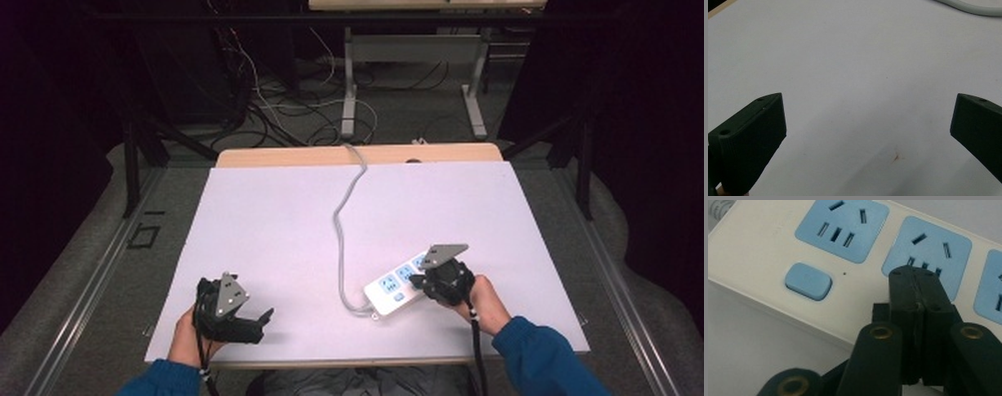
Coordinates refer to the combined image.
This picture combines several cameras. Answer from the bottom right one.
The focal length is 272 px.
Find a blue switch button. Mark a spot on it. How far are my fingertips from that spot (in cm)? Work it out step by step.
Where the fingertips would meet: pixel (908, 290), depth ~ 11.2 cm
Blue switch button: pixel (808, 280), depth ~ 11.1 cm
Ahead = object depth - fingertip depth = 11.1 - 11.2 = -0.1 cm
Right of the fingertips ~ -4.1 cm
Down from the fingertips ~ -0.4 cm
Straight-line distance = sqrt(ahead**2 + right**2 + down**2) = sqrt((-0.1)**2 + (-4.1)**2 + (-0.4)**2) = 4.1 cm
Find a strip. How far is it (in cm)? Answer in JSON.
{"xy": [778, 262], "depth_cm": 11.4}
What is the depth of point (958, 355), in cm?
6.4
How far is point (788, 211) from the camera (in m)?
0.125
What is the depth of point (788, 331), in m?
0.131
